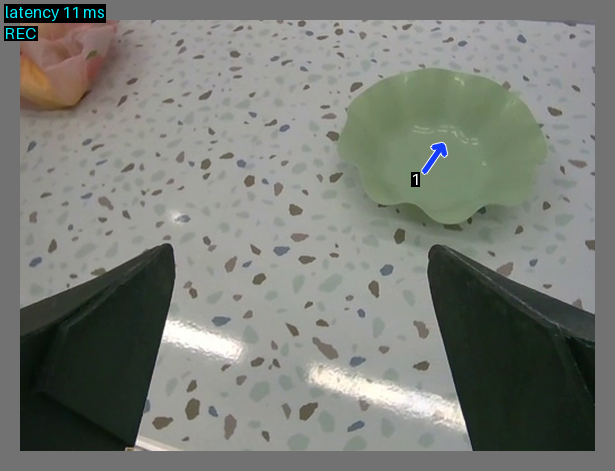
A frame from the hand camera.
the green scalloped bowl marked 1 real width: 218 millimeters
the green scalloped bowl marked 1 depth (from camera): 561 millimeters
